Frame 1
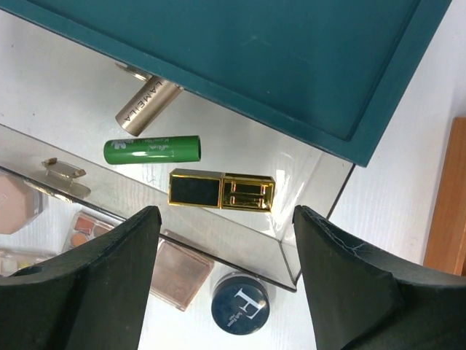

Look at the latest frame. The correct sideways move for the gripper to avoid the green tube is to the right.
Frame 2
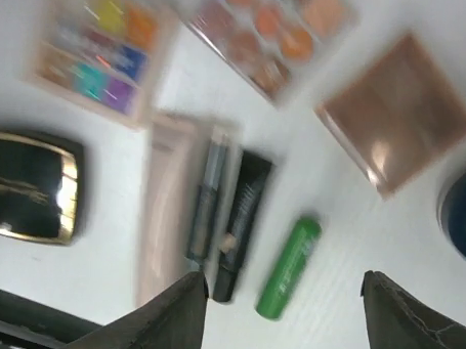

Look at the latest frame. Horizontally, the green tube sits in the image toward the right.
